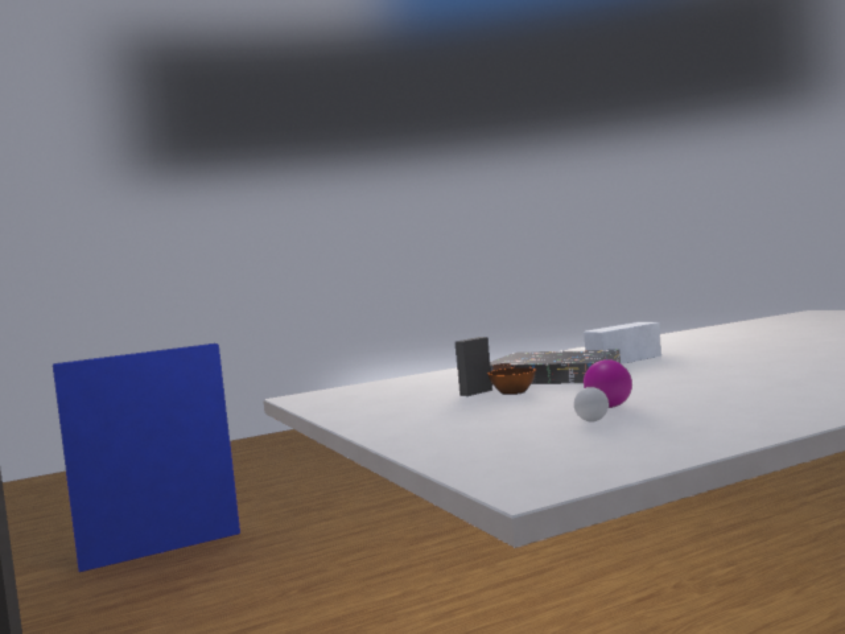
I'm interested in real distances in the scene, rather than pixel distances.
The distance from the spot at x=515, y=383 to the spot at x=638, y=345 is 389 mm.
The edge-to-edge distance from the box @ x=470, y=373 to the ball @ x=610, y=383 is 243 mm.
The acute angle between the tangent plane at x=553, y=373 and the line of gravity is 0°.
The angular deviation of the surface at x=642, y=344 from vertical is 0°.
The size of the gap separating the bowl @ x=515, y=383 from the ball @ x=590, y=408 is 222 mm.
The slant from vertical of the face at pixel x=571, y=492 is 89°.
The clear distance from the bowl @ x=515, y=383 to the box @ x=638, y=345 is 230 mm.
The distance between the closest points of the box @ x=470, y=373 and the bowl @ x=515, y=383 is 11 mm.
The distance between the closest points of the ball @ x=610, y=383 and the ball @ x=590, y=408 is 33 mm.
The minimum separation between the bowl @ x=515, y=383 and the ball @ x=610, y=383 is 153 mm.
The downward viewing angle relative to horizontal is 4°.
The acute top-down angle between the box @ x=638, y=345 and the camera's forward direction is 59°.
